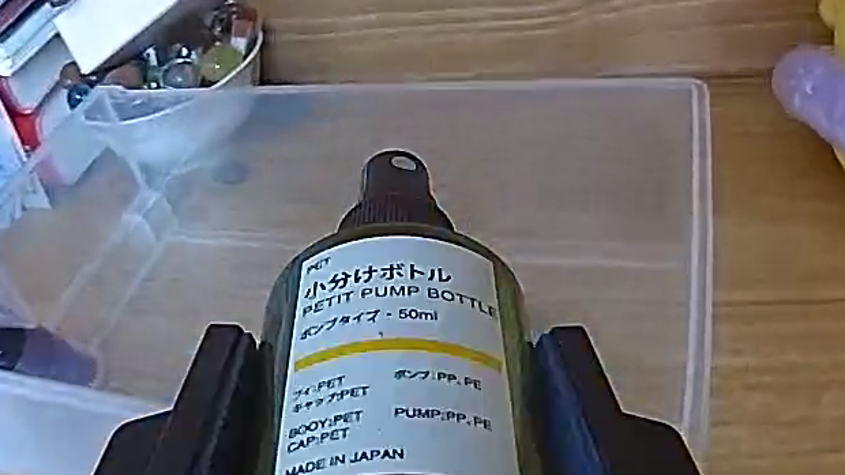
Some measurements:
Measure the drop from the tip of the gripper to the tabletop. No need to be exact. The tips are 13 cm up.
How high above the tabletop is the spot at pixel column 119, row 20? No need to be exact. Its height is 9 cm.
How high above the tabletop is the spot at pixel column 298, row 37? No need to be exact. Its height is 4 cm.
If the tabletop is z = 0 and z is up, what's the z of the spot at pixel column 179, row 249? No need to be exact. It's 0 cm up.
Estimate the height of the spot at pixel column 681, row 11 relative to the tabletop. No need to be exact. It's 4 cm up.
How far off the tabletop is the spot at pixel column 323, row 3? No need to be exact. Its height is 5 cm.
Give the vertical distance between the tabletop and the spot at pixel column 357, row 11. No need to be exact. It's 5 cm up.
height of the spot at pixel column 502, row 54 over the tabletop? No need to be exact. Its height is 2 cm.
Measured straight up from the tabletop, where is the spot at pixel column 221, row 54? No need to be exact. It's 6 cm up.
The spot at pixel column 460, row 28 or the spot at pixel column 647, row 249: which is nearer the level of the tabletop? The spot at pixel column 647, row 249 is lower.
